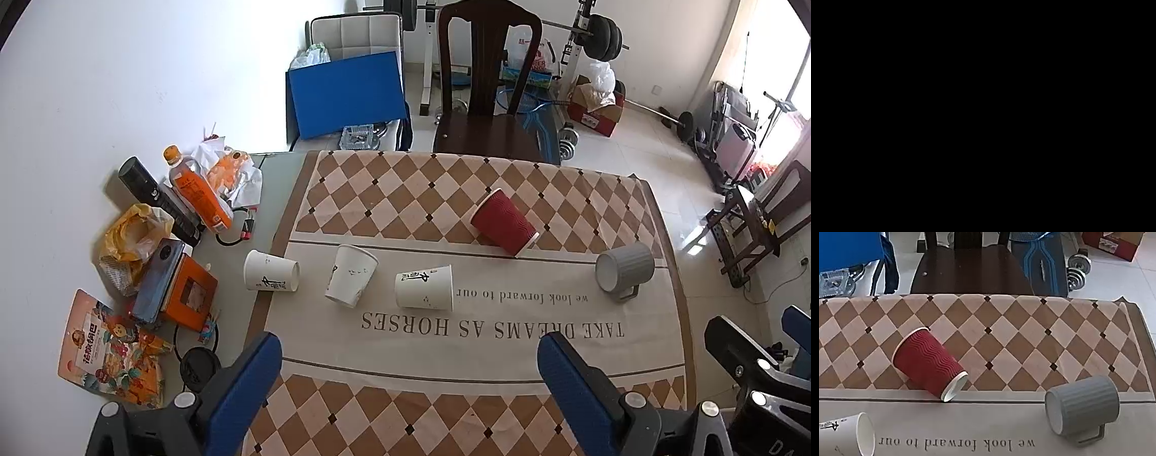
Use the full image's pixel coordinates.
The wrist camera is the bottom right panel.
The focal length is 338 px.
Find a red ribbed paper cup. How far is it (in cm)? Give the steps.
Pixel: (928, 367)
Edges: (912, 384), (946, 349)
Span in pixels = √((946 - 912)² + (384 - 349)²) = 49 px
True span ≈ 8.3 cm
Depth = focal length × true span / span in pixels = 338 × 8.3 / 49 = 57.3 cm
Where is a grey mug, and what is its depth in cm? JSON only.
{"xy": [1081, 409], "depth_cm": 50.1}
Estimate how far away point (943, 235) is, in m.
2.004
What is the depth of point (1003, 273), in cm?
126.4
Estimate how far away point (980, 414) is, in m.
0.568
